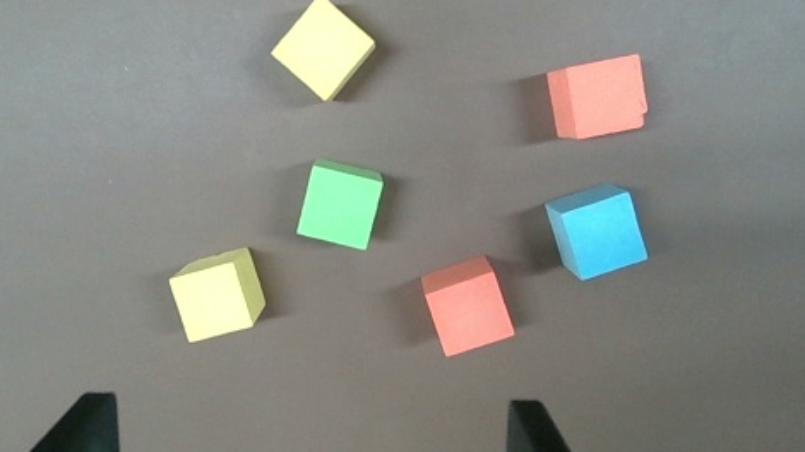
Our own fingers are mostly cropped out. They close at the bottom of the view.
If we only count the gripper's forward direction, how far is the light blue block at 596,233 from the fingertips, in centimeters? Answer in JSON.
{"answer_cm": 39.4}

Where's the light blue block at 596,233 relative to the claw, left or right? Answer in JSON.
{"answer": "right"}

Does the ray from the fingers go within 2 centimetres of the green block at 343,204? Answer in JSON.
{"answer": true}

how far do the fingers have to go forward to get to the green block at 343,204
Report lengths in centimeters. Answer in JSON.
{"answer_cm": 40.0}

